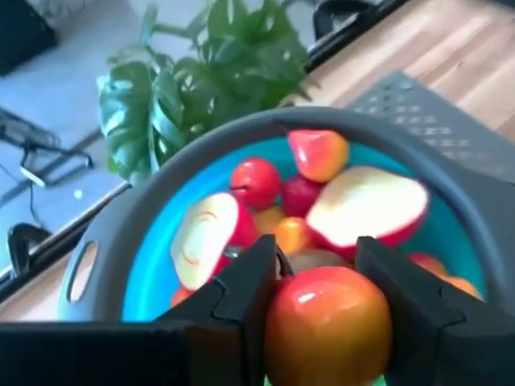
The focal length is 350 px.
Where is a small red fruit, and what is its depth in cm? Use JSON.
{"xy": [255, 180], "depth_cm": 20.9}
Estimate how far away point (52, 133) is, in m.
1.71
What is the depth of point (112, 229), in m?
0.20
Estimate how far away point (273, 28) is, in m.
0.29
